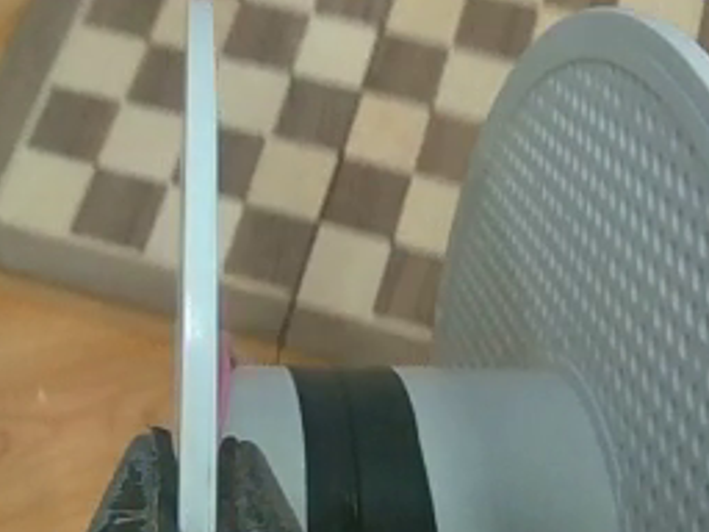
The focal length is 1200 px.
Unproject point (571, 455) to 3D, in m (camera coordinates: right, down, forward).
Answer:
(0.031, 0.028, 0.180)

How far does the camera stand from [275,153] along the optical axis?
0.462m

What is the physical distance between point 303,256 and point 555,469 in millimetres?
270

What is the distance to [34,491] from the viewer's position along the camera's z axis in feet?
1.380

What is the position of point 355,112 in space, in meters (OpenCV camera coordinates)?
(-0.001, -0.059, 0.472)

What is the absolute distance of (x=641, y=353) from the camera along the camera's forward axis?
16.8 centimetres

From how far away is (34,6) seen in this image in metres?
0.489

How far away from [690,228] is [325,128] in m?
0.319

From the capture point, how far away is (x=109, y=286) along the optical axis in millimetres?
432

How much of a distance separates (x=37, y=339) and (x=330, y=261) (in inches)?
4.55

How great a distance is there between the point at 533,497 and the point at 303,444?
3.4cm

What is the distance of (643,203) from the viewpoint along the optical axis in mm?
171

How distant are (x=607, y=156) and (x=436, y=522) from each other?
0.194ft

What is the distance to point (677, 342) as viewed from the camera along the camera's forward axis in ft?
0.523

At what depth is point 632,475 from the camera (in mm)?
170

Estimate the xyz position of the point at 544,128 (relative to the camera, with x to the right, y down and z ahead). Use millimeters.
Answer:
(31, -23, 206)

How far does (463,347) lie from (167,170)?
0.240 m

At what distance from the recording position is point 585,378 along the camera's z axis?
0.610 ft
